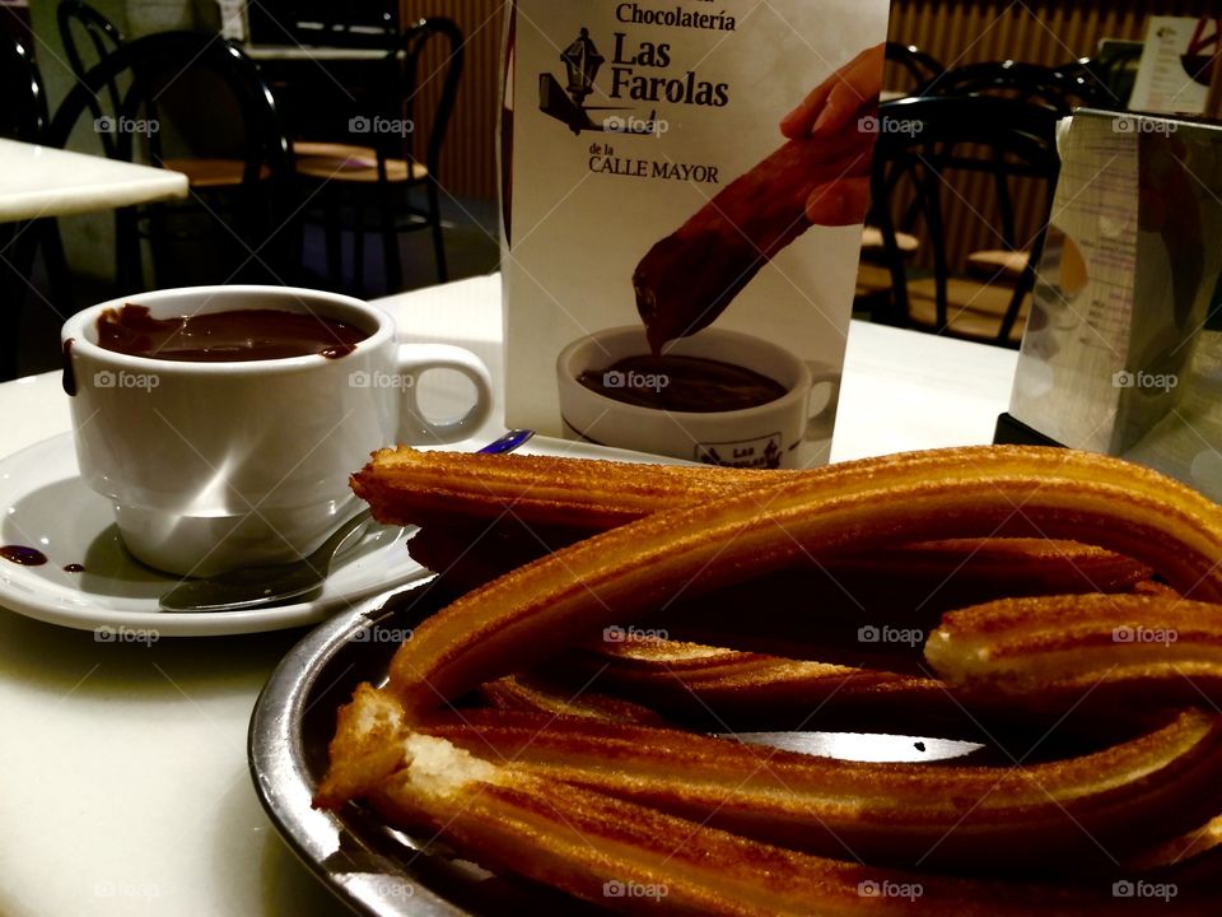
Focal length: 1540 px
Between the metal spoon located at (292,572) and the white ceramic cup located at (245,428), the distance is 4.3 cm.
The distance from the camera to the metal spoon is 43.7 cm.
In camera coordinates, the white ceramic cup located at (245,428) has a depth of 43.0 cm.
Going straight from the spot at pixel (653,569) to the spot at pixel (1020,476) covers 9.2 cm.
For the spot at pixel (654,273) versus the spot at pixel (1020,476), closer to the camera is the spot at pixel (1020,476).
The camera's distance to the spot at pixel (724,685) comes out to 39.6 cm.
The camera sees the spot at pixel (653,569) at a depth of 37.9 cm.
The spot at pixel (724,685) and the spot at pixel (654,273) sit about 16.6 cm from each other.
